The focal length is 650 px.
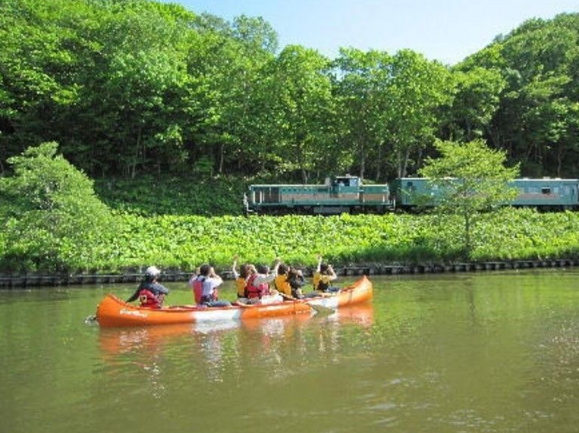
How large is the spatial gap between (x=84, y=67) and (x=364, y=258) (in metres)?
24.5

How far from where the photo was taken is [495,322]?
47.8ft

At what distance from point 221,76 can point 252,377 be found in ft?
115

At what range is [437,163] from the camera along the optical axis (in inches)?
1238

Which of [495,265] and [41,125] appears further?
[41,125]

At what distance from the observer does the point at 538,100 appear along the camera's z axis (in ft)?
162

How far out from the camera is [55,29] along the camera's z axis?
43.2 metres

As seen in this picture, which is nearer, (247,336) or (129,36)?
(247,336)

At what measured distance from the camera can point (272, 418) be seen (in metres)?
7.96

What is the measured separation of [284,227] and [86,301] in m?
14.3

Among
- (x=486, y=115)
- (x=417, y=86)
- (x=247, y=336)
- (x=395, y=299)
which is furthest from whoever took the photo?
(x=486, y=115)

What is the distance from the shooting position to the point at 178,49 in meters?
46.3

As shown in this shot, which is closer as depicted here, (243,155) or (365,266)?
(365,266)

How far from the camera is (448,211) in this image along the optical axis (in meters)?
30.7

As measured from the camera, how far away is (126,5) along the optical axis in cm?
5472

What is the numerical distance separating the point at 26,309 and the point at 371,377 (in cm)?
1182

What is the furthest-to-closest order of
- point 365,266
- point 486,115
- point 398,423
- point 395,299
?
point 486,115 → point 365,266 → point 395,299 → point 398,423

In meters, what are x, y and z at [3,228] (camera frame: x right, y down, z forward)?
(-11.82, 0.50, 26.79)

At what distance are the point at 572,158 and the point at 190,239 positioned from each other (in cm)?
3448

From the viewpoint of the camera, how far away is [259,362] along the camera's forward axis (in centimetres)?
1111

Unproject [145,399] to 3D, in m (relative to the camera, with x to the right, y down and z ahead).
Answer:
(-1.99, 2.52, 8.93)

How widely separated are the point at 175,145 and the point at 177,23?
58.3 feet

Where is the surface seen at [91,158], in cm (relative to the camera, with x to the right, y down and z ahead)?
(-1284, -379, 4206)
